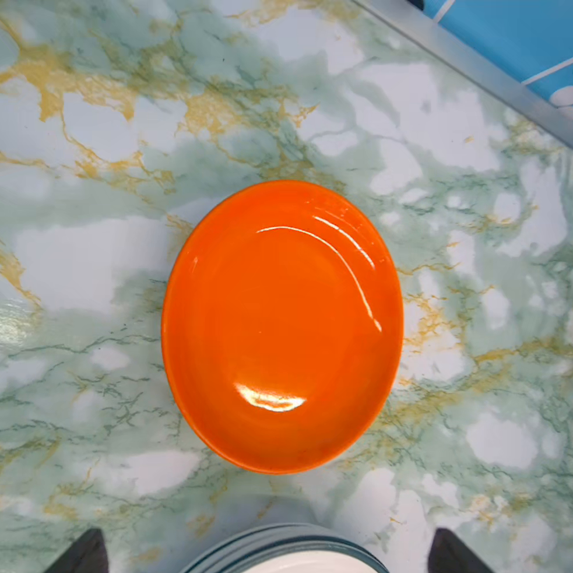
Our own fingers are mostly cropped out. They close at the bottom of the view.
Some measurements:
To be in line with the orange plate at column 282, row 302, the fingertips should slide 1.4 cm right.
Projected onto the approach axis, the distance from the fingertips to the orange plate comes to 15.6 cm.
